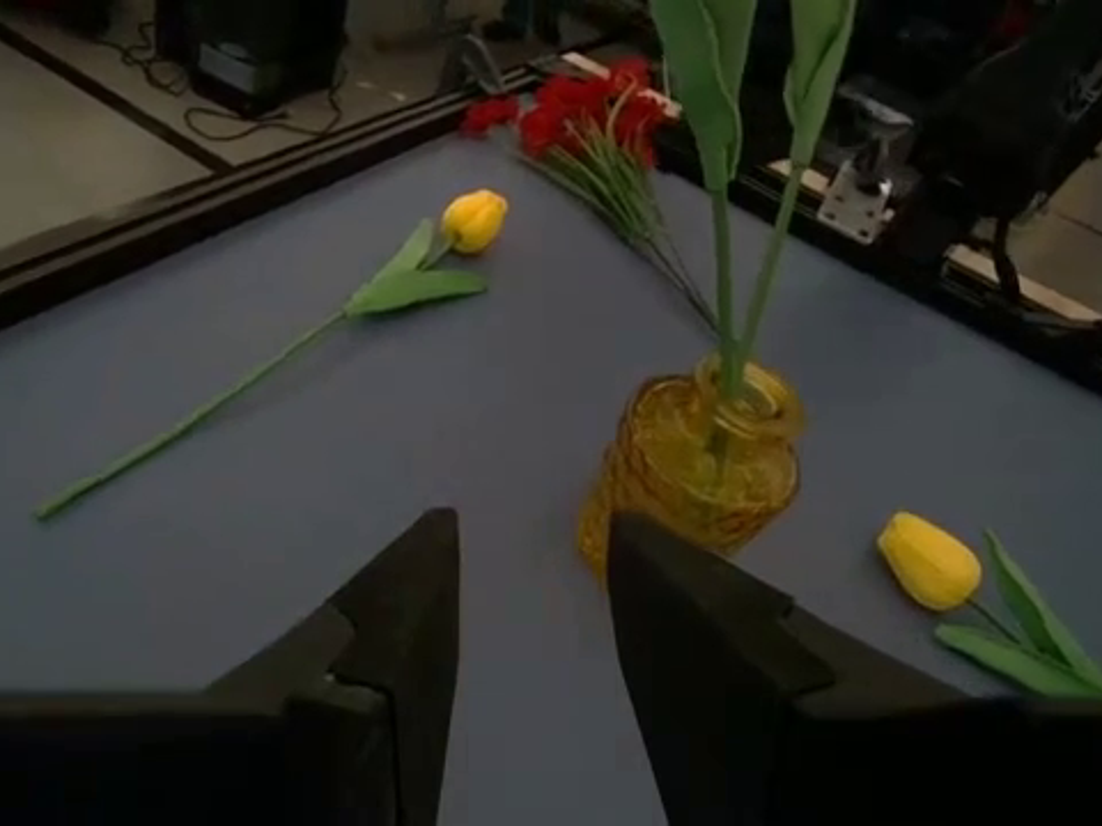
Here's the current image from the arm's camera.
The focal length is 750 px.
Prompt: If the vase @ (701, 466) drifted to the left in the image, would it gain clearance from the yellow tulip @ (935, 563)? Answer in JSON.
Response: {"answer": "yes"}

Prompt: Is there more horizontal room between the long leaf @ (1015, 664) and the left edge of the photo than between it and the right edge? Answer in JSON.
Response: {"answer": "yes"}

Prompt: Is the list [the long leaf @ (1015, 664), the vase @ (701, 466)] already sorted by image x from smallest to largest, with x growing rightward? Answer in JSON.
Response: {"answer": "no"}

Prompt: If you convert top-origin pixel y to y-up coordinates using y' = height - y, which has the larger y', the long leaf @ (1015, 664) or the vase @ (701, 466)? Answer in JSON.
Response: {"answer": "the vase"}

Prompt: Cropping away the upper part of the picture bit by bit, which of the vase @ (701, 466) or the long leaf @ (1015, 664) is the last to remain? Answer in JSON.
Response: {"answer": "the long leaf"}

